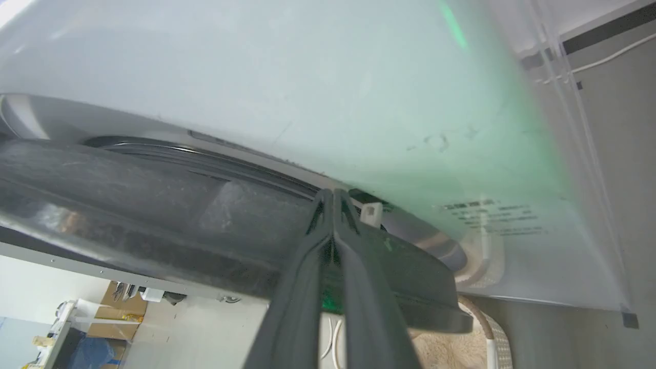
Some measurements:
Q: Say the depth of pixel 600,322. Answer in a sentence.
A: In camera coordinates, pixel 600,322 has a depth of 361 millimetres.
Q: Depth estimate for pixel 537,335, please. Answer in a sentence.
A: The depth of pixel 537,335 is 411 millimetres.
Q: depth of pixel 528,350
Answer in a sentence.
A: The distance from the camera to pixel 528,350 is 411 millimetres.
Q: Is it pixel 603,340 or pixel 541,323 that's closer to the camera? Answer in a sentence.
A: The nearer to the camera, of pixel 603,340 and pixel 541,323, is pixel 603,340.
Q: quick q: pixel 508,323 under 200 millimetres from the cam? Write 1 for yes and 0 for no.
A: 0
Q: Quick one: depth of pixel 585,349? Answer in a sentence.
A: Measured from the camera, pixel 585,349 is 363 millimetres away.
